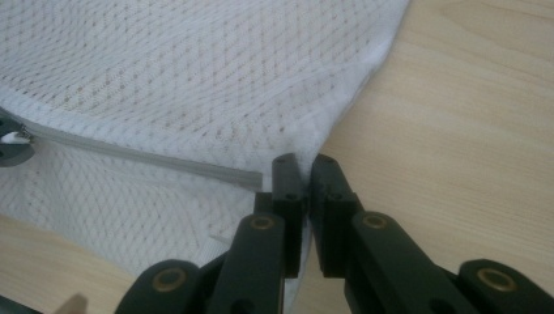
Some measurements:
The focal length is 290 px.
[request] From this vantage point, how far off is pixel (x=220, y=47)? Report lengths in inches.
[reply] I'd say 6.4 inches.
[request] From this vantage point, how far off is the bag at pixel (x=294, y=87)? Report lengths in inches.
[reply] I'd say 5.8 inches.
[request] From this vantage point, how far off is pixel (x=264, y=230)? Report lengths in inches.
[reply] I'd say 2.7 inches.
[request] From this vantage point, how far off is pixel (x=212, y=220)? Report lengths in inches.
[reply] I'd say 6.3 inches.
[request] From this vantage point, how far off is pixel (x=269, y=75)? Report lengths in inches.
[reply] I'd say 6.2 inches.
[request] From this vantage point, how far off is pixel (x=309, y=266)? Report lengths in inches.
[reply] I'd say 6.6 inches.
